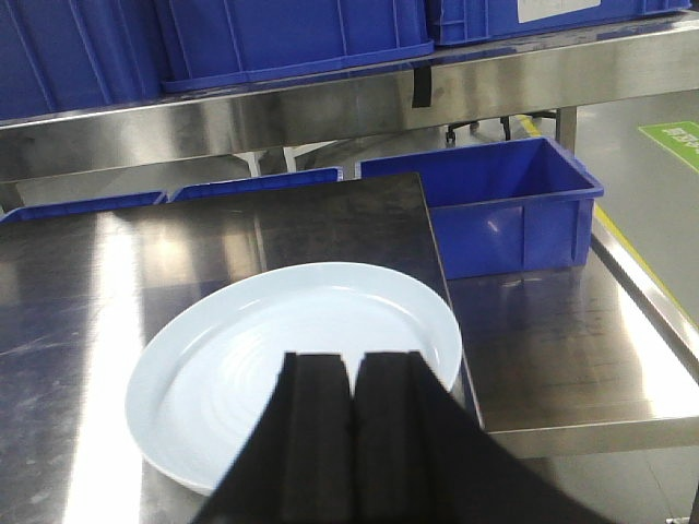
### Is the spot at pixel (641,483) more distant from the camera than 22 in?
Options: No | Yes
Yes

### Which is farther from the spot the photo was taken from, the spot at pixel (580,373) or the spot at pixel (55,321)?
Options: the spot at pixel (55,321) | the spot at pixel (580,373)
the spot at pixel (580,373)

### Estimate depth: the spot at pixel (163,269).
Options: 8.9 in | 2.1 in | 4.4 in | 18.2 in
18.2 in

### What's the depth of the spot at pixel (570,260) in this frame?
Options: 25.1 in | 45.8 in
45.8 in

### distance from camera to the spot at pixel (492,357)?
Options: 3.8 in | 36.8 in | 17.2 in | 8.1 in
36.8 in

